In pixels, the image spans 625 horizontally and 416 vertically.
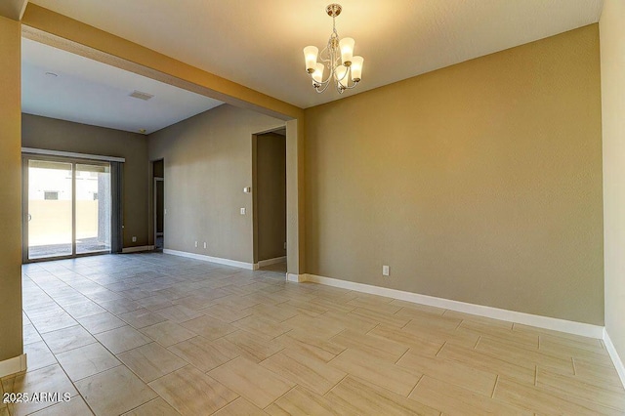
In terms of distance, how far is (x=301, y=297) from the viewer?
384cm

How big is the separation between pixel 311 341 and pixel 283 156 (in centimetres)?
449

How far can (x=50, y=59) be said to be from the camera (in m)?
3.89

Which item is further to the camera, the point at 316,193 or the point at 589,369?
the point at 316,193

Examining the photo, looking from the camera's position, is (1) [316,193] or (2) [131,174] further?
(2) [131,174]

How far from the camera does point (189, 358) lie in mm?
2295

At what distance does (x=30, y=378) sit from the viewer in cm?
202

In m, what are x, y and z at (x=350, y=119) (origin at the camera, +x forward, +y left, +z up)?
(4.17, -0.56, 1.31)

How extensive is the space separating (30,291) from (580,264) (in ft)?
22.3

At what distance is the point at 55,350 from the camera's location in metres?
2.42

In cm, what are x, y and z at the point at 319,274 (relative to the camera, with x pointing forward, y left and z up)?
(456, -12, -108)

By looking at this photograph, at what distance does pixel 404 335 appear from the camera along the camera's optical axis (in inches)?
106

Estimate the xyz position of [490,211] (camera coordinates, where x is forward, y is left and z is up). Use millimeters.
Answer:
(3076, -1947, -37)

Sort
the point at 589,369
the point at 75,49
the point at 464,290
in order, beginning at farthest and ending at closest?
1. the point at 464,290
2. the point at 75,49
3. the point at 589,369

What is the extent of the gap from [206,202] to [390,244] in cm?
443

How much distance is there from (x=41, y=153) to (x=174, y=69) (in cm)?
577

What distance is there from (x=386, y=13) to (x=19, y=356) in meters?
3.95

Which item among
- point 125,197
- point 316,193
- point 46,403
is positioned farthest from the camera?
point 125,197

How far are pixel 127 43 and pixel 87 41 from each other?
1.07 ft

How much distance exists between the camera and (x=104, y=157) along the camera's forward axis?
730 cm

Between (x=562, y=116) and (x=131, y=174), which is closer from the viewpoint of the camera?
(x=562, y=116)

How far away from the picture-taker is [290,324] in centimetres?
296

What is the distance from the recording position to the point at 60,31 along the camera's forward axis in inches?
93.0
